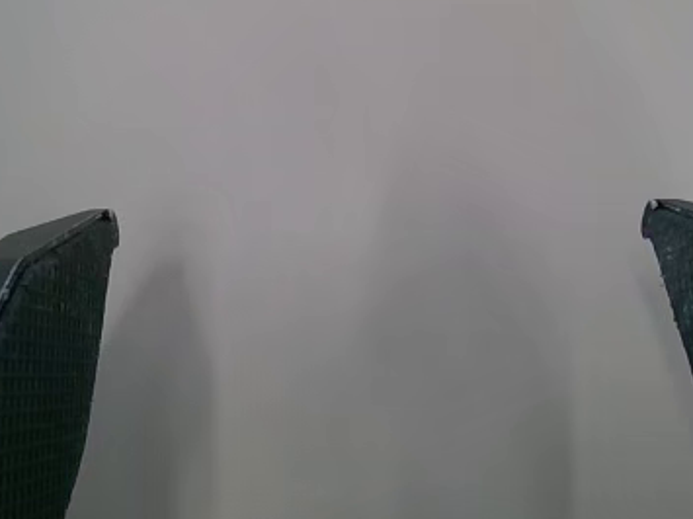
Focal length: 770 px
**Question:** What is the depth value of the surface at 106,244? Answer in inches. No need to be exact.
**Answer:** Roughly 4 inches.

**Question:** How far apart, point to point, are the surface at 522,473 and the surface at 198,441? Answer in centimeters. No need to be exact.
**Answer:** Roughly 4 centimeters.

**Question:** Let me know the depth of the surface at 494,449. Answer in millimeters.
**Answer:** Roughly 109 millimeters.

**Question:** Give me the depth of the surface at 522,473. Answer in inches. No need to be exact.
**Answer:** Roughly 4 inches.

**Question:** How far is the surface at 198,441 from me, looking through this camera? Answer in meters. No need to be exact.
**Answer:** Roughly 0.10 meters.

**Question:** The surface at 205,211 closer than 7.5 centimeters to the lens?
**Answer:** No.

